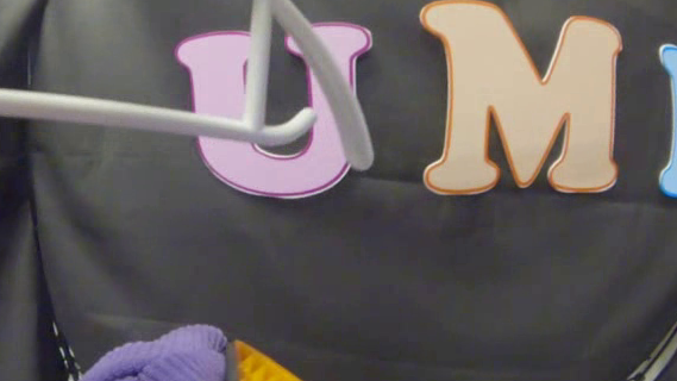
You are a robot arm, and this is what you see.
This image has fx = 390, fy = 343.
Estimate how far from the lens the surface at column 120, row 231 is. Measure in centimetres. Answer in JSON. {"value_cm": 55.8}
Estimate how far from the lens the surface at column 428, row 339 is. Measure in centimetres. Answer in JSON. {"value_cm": 55.8}
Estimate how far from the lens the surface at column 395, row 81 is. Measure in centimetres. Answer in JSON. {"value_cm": 50.2}
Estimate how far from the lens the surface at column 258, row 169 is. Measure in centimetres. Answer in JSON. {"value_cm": 55.2}
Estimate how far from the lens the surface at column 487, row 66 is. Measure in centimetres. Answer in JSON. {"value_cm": 46.6}
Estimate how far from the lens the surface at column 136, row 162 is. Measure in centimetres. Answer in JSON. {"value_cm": 54.6}
